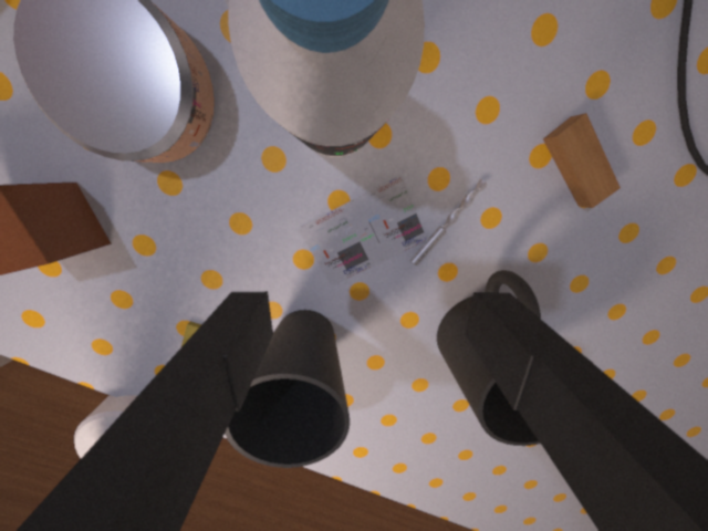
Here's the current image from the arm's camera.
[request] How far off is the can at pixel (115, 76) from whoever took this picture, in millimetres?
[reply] About 134 mm
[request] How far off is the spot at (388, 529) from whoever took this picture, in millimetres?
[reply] About 1498 mm
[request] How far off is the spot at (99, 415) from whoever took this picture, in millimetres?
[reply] About 228 mm
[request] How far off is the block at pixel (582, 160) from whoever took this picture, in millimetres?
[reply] About 182 mm
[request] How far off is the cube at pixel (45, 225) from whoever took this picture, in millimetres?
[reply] About 157 mm
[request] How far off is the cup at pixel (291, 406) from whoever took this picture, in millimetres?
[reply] About 194 mm
